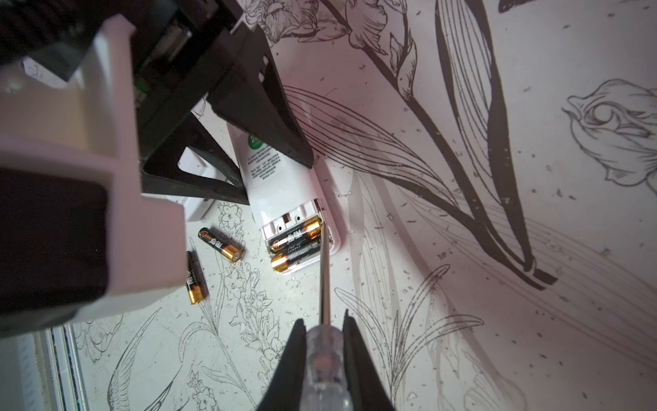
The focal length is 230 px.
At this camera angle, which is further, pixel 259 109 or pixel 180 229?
pixel 259 109

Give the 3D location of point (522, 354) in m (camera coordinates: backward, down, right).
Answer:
(-0.118, 0.074, 0.102)

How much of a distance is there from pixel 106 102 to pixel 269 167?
9.8 cm

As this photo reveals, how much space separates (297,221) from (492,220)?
114mm

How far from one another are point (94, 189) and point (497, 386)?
7.39 inches

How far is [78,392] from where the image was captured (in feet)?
0.871

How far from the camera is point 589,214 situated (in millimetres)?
112

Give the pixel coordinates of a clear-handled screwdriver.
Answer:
(323, 356)

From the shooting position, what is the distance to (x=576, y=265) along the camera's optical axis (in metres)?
0.113

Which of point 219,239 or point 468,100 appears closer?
point 468,100

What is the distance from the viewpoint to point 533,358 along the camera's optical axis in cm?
11.6

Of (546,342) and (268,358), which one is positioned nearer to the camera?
(546,342)

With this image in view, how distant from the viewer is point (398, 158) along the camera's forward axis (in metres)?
0.149

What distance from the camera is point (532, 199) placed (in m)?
0.121

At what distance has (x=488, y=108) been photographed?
0.434 feet

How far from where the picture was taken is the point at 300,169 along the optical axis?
157mm

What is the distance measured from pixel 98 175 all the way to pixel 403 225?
0.140 meters

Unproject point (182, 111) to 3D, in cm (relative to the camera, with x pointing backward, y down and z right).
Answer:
(-10.1, -3.6, -6.1)
